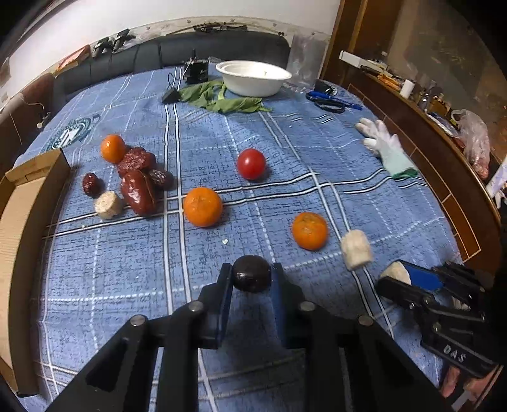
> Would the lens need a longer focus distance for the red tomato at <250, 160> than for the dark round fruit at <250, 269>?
yes
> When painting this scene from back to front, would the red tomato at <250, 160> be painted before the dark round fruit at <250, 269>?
yes
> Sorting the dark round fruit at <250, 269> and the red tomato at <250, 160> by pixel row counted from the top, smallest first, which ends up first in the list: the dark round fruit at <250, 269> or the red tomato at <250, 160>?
the red tomato
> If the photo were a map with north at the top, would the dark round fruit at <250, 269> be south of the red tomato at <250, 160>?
yes
